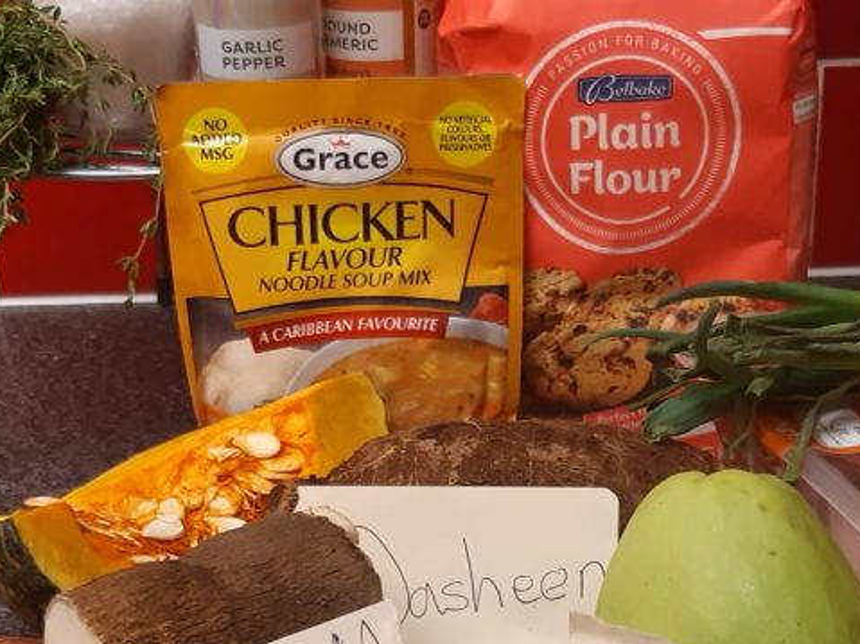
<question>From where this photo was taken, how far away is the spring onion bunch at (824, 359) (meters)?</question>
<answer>Maybe 0.669 meters.</answer>
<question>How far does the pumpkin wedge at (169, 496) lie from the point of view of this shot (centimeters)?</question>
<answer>Looks like 71.0 centimeters.</answer>
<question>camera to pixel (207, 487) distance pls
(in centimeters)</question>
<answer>It's roughly 71.4 centimeters from the lens.</answer>
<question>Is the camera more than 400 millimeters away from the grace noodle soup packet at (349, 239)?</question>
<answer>yes</answer>
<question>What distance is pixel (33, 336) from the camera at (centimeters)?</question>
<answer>Its depth is about 93.6 centimeters.</answer>
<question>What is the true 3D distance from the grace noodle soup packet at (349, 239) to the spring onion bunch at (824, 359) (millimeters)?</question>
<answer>Around 158 millimeters, point to point.</answer>
